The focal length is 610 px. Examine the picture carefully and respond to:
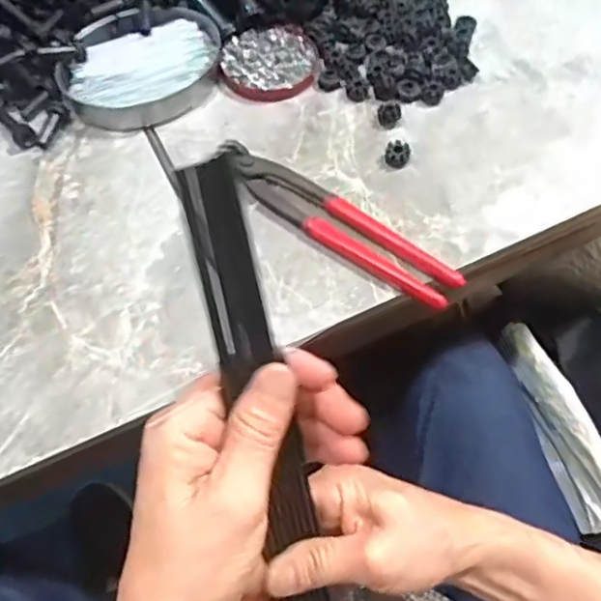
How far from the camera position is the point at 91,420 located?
0.370 metres

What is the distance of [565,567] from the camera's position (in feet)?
1.085

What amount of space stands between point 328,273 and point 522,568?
0.210 m

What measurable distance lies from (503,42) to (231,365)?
437 mm

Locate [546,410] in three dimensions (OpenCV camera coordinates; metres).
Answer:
(0.239, 0.106, 0.596)

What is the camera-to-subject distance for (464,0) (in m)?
0.570

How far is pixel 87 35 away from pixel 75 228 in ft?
0.585

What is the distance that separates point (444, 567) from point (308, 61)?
40.3 cm

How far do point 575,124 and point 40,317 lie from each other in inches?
16.88

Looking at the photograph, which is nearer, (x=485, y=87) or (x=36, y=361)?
(x=36, y=361)

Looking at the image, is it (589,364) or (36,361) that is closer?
(36,361)

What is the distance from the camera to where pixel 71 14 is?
0.512m

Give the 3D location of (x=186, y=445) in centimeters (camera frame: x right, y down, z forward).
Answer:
(-4.6, 5.9, 24.9)

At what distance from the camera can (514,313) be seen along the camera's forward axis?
741 millimetres

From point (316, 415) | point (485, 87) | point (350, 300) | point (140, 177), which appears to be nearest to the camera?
point (316, 415)

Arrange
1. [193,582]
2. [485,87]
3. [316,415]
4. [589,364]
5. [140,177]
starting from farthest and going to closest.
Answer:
[589,364]
[485,87]
[140,177]
[316,415]
[193,582]

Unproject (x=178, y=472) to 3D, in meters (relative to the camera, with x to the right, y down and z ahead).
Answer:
(-0.049, 0.069, 0.245)

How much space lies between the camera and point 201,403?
0.256 meters

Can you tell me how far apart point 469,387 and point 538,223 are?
0.152 meters

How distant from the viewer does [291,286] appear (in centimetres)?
41.8

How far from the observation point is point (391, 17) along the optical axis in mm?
543

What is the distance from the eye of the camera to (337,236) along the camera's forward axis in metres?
0.430
